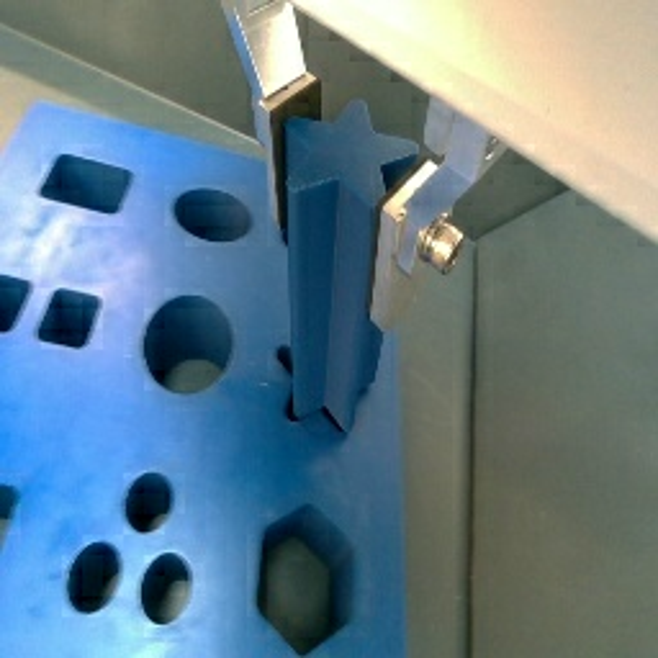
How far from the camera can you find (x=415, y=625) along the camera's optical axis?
21.1 cm

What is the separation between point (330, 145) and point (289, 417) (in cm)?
10.3

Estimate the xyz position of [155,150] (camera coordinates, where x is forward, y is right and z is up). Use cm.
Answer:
(24.6, -10.2, 8.3)

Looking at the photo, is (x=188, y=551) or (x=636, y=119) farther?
(x=188, y=551)

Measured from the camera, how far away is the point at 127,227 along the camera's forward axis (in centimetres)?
21.8

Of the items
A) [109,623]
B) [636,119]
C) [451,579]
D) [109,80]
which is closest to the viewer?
[636,119]

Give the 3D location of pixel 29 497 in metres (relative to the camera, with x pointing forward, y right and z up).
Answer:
(0.156, -0.114, -0.050)

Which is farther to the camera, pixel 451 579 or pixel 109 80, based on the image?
pixel 109 80

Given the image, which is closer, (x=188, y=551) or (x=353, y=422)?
(x=188, y=551)

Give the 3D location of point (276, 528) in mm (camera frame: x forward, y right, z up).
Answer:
(179, -20, -67)

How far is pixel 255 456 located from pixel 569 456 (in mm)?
170

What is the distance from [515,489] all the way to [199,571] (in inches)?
6.89

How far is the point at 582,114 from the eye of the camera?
67mm

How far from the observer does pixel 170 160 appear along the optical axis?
24.5cm

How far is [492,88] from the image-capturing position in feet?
0.242

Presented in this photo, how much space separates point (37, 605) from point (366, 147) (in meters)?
0.165

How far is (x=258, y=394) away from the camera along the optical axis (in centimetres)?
19.3

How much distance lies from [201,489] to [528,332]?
0.221 metres

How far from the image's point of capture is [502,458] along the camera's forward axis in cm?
24.2

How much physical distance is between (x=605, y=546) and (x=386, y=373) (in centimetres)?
12.0

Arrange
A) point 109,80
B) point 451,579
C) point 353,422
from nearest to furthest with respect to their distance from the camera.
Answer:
point 353,422 < point 451,579 < point 109,80

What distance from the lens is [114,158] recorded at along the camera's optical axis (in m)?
0.237

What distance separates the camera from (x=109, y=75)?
0.343 metres
